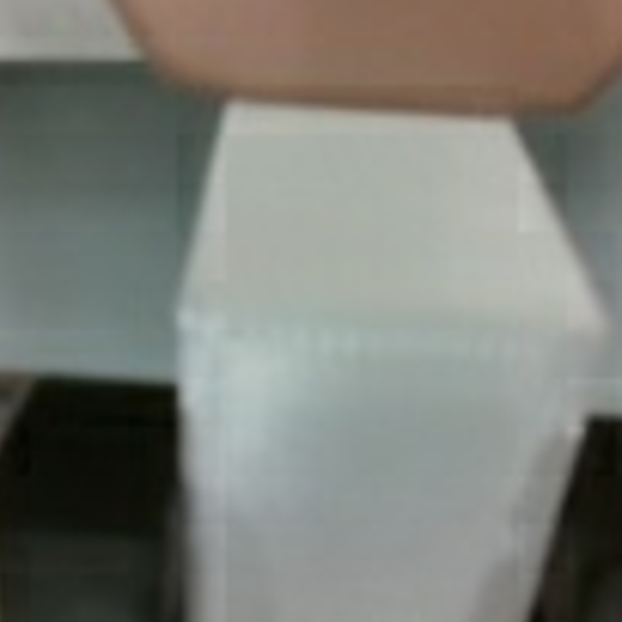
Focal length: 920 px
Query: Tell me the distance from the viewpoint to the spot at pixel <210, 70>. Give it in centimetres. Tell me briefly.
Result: The depth of the spot at pixel <210, 70> is 7.1 cm.
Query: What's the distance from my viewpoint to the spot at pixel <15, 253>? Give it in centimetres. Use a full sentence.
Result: From where the picture was taken, the spot at pixel <15, 253> is about 15.6 cm away.
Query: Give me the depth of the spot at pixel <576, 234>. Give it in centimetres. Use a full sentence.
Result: Looking through the camera, the spot at pixel <576, 234> is about 15.3 cm away.
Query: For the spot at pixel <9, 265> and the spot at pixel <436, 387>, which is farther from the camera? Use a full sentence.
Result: Of the two, the spot at pixel <9, 265> and the spot at pixel <436, 387>, the farther is the spot at pixel <9, 265>.
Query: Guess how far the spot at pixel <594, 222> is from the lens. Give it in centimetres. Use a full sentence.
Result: The spot at pixel <594, 222> is at a depth of 15.2 cm.
